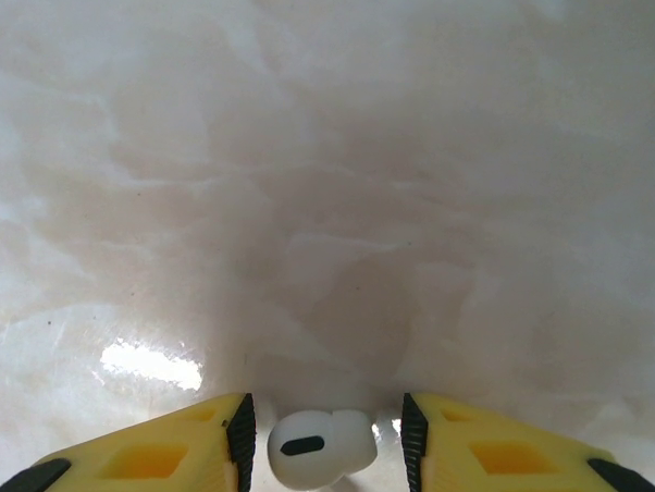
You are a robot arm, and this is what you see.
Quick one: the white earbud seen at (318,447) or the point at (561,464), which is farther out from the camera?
The white earbud seen at (318,447).
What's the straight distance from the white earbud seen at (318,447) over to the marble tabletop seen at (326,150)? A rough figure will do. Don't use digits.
Six centimetres.
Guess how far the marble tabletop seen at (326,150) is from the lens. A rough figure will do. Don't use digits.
Eight centimetres.
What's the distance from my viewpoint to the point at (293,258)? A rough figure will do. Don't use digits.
Nine centimetres.
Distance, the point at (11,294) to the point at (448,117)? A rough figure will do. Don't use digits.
Ten centimetres.
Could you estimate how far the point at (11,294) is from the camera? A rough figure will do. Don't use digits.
Nine centimetres.
